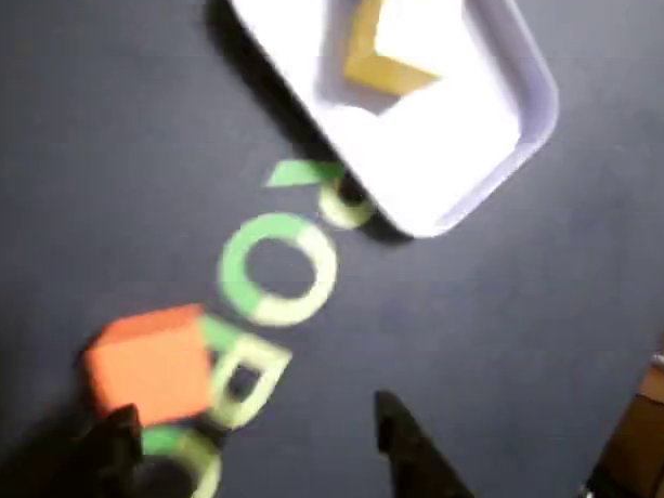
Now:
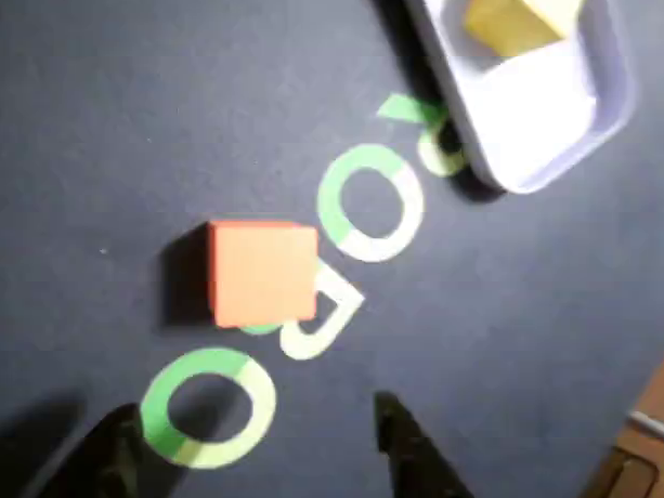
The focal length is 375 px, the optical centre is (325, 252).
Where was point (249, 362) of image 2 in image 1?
[182, 441]
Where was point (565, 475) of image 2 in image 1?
[555, 490]
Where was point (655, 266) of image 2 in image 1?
[626, 265]
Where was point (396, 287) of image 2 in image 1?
[323, 344]
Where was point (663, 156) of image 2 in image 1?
[616, 149]
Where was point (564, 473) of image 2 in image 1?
[554, 488]
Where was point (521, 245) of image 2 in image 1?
[454, 277]
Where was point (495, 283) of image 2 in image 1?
[431, 320]
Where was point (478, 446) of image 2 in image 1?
hidden
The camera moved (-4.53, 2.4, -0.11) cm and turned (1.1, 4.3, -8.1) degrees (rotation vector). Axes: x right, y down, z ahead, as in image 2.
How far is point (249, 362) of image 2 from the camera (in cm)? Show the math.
In image 1: (182, 441)
Lens distortion: small
Corrected for the turn = (182, 441) rotated by (-1.1, -4.3, 8.1) degrees = (120, 432)
Disparity in x = 120 - 249 = -129 px
Pixels from centre = 120 - 325 = -205 px
Depth = (focal length * move right - pixels from centre * move ahead) / disparity = (375 * (-4.53) - (-205) * (-0.11)) / (-129) = (-1698.75 - 22.55) / (-129) = -1721.3 / (-129) = 13.3 cm
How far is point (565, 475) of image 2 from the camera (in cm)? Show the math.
In image 1: (555, 490)
Lens distortion: small
Corrected for the turn = (555, 490) rotated by (-1.1, -4.3, 8.1) degrees = (486, 518)
Disparity in x = 486 - 565 = -79 px
Pixels from centre = 486 - 325 = 161 px
Depth = (focal length * move right - pixels from centre * move ahead) / disparity = (375 * (-4.53) - 161 * (-0.11)) / (-79) = (-1698.75 - (-17.71)) / (-79) = -1681.04 / (-79) = 21.3 cm
